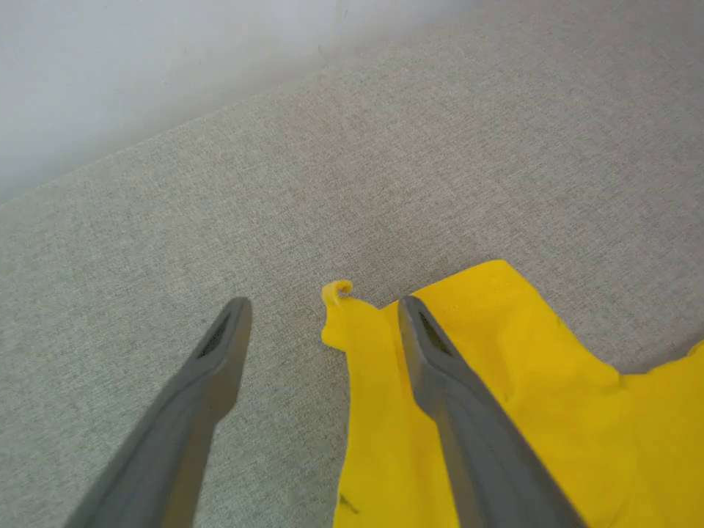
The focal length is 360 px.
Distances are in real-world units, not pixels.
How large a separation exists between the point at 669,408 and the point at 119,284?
0.829ft

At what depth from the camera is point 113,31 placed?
232 millimetres

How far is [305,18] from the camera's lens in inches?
11.68

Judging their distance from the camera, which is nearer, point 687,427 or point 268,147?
point 687,427

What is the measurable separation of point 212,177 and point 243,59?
16.9 cm

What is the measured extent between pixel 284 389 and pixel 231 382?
7.7 centimetres

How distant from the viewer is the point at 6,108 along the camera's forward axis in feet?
0.794

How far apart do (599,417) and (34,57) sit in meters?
0.378

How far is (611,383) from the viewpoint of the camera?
0.507 feet

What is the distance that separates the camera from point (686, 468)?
0.145m

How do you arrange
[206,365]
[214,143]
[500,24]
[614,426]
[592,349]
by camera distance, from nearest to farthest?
[206,365], [614,426], [592,349], [214,143], [500,24]

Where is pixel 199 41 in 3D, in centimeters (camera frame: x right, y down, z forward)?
(-11.8, -17.3, 27.0)

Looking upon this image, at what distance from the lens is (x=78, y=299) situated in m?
0.162

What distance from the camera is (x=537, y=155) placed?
218 millimetres

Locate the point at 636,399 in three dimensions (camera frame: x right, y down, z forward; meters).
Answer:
(0.122, 0.058, 0.156)

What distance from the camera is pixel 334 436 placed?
0.149m

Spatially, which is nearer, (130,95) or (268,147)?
(268,147)

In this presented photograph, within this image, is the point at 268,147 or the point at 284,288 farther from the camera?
the point at 268,147

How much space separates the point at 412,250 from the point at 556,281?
0.074 m

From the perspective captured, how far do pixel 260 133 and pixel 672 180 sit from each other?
0.830 ft

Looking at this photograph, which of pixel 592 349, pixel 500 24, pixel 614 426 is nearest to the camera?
pixel 614 426

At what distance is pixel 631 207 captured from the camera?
0.685 feet

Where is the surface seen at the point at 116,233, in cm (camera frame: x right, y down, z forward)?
(-11.9, -1.5, 17.7)
